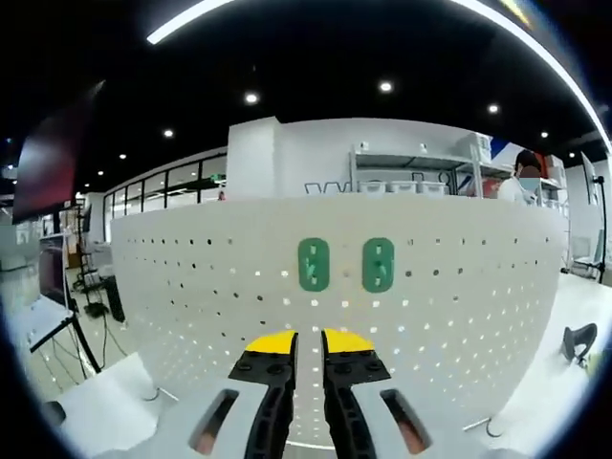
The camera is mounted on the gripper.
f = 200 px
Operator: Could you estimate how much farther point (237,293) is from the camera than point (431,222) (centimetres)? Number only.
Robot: 3.8
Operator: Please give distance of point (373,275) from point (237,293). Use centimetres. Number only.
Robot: 12.3
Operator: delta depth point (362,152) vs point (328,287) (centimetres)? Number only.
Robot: 170.8
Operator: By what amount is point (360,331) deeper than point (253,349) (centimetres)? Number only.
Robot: 8.4
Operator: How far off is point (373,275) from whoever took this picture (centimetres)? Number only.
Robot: 15.3
